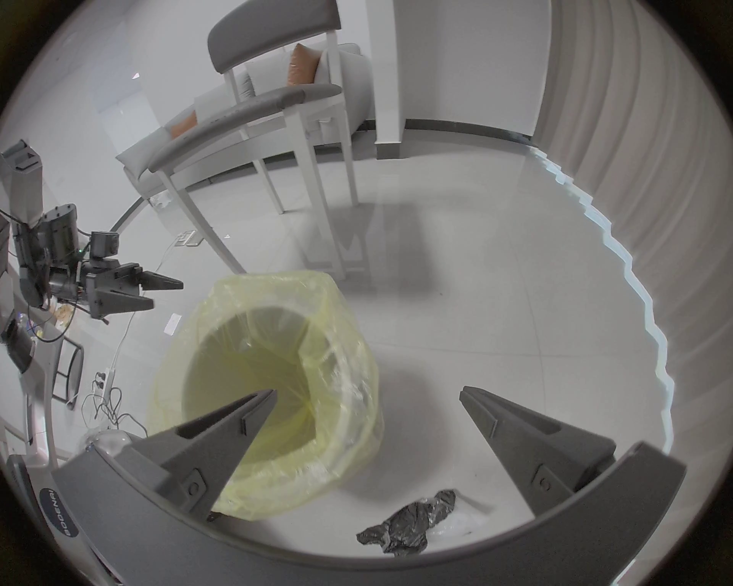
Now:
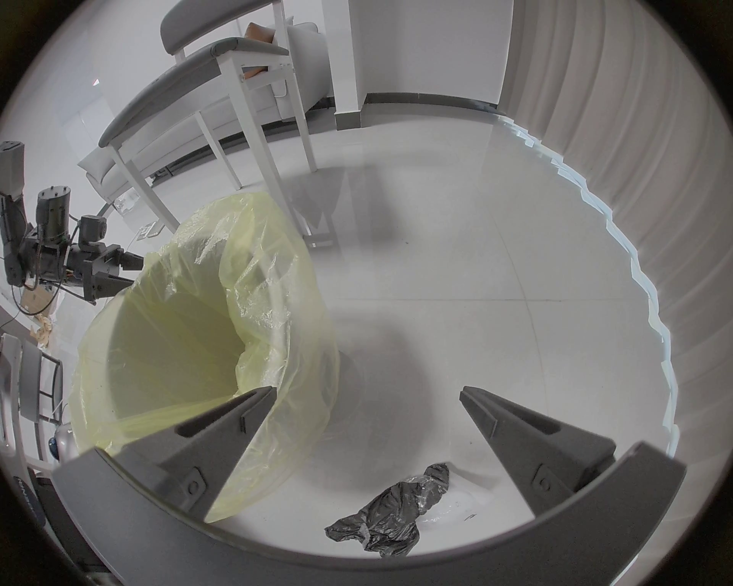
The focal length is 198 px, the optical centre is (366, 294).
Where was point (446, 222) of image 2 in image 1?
[477, 274]
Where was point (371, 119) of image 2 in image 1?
[409, 147]
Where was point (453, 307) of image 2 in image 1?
[476, 359]
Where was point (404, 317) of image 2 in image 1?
[432, 365]
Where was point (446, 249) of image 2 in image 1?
[475, 302]
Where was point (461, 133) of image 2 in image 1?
[495, 169]
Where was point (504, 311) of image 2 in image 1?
[519, 366]
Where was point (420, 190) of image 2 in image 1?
[455, 237]
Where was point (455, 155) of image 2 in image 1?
[489, 197]
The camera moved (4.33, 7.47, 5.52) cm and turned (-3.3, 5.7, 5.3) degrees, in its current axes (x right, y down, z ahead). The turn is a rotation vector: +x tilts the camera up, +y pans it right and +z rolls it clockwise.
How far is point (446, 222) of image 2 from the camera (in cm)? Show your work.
Same point in image 1: (477, 274)
Lens distortion: too large to triangulate
Estimated depth ~ 47.9 cm
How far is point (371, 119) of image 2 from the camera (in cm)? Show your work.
Same point in image 1: (409, 147)
Lens distortion: too large to triangulate
Estimated depth ~ 98.2 cm
